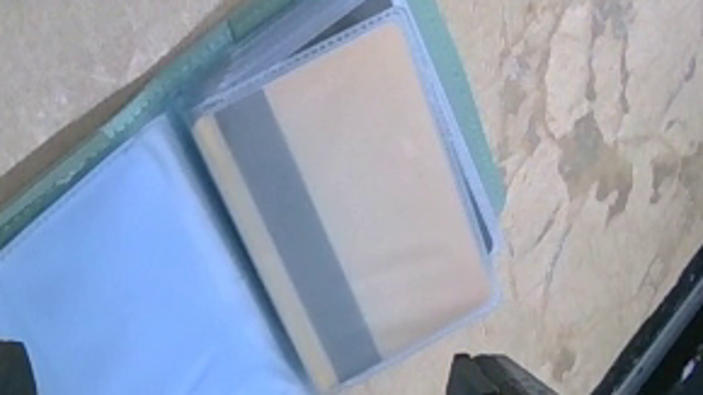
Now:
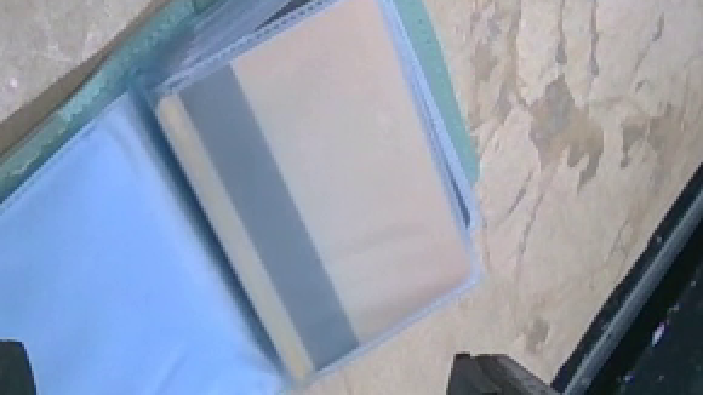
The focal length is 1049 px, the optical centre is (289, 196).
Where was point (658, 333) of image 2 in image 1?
[688, 369]
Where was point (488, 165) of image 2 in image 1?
[515, 196]
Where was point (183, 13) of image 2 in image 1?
[221, 41]
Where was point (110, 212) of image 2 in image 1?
[147, 222]
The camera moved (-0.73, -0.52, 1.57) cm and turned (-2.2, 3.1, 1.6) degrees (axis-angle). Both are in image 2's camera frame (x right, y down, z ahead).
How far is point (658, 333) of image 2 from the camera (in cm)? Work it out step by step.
In image 1: (688, 369)
Lens distortion: small
With the camera's turn undone = (688, 369) rotated by (2.2, -3.1, -1.6) degrees = (626, 315)
Shift in x = 626 - 658 = -32 px
Pixels from centre = 626 - 289 = 337 px
Depth = (focal length × move right - pixels from centre × move ahead) / shift = (1049 × (-0.73) - 337 × 1.57) / (-32) = (-765.77 - 529.09) / (-32) = -1294.86 / (-32) = 40.5 cm
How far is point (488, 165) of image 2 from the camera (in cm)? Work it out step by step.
In image 1: (515, 196)
Lens distortion: small
With the camera's turn undone = (515, 196) rotated by (2.2, -3.1, -1.6) degrees = (456, 150)
Shift in x = 456 - 488 = -32 px
Pixels from centre = 456 - 289 = 167 px
Depth = (focal length × move right - pixels from centre × move ahead) / shift = (1049 × (-0.73) - 167 × 1.57) / (-32) = (-765.77 - 262.19) / (-32) = -1027.96 / (-32) = 32.1 cm
